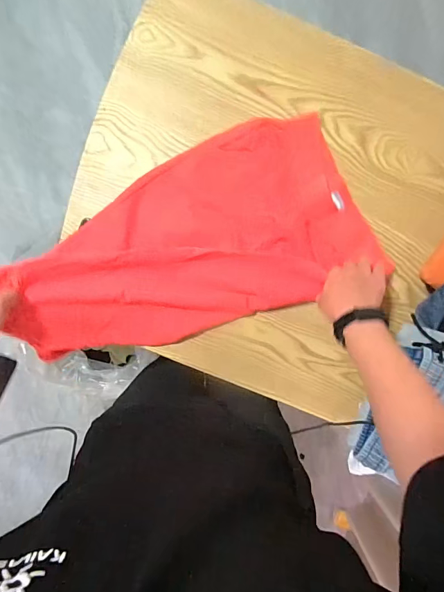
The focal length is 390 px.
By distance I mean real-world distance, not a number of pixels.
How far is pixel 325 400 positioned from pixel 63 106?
1.251m

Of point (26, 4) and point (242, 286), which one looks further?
point (26, 4)

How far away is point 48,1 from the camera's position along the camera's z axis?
1340 millimetres

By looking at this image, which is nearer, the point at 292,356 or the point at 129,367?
the point at 292,356

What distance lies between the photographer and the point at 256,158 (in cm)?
63.6

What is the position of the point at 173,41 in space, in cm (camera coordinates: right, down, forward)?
(-7.8, -40.1, 63.1)

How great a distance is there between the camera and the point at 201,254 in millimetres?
629

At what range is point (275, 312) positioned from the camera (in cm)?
67.6

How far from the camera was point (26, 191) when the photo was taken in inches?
52.70

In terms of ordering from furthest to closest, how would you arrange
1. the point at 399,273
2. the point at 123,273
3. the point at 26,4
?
the point at 26,4 → the point at 399,273 → the point at 123,273

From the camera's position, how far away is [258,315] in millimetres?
680

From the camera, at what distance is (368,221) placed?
25.76 inches

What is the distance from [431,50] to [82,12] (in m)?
1.191

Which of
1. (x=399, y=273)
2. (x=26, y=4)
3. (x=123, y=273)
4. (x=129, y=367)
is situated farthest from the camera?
(x=26, y=4)

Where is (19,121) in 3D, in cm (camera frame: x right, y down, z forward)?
(-69.7, -59.7, 134.6)

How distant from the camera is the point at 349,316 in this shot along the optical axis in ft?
1.673

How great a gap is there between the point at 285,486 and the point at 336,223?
1.355 ft

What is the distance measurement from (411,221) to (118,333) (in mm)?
524

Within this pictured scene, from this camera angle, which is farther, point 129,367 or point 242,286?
point 129,367

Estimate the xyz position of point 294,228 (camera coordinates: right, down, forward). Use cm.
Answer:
(12.0, -11.2, 65.5)

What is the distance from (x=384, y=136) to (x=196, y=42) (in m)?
0.339

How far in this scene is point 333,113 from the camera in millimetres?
645

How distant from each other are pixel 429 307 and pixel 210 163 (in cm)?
42.3
